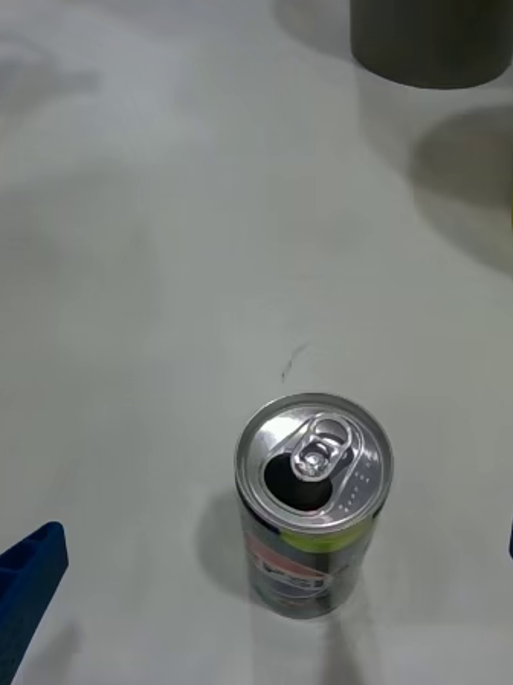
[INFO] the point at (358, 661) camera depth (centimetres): 24.5
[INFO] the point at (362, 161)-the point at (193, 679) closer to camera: point at (193, 679)
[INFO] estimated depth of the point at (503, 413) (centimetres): 32.0
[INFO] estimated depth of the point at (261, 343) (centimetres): 35.2
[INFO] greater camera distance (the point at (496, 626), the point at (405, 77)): point at (405, 77)
